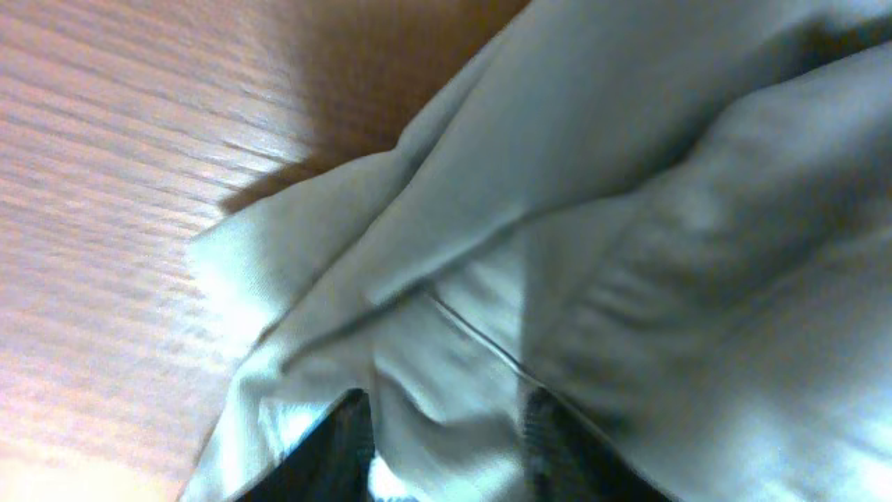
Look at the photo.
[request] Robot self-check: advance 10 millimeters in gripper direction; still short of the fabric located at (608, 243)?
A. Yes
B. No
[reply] A.
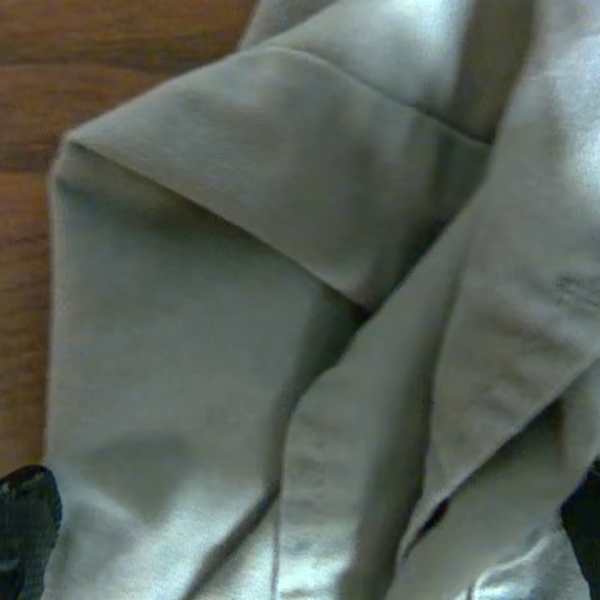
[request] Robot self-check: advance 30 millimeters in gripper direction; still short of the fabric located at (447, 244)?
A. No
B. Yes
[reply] A.
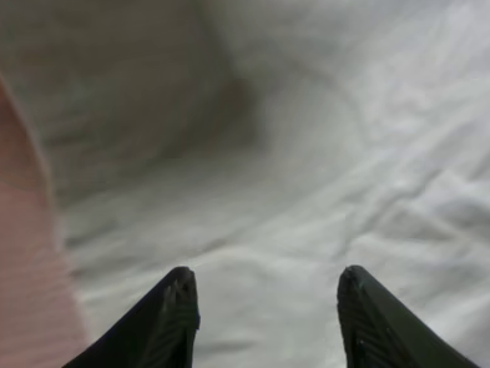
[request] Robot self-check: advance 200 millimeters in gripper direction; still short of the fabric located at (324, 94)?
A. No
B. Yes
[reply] A.
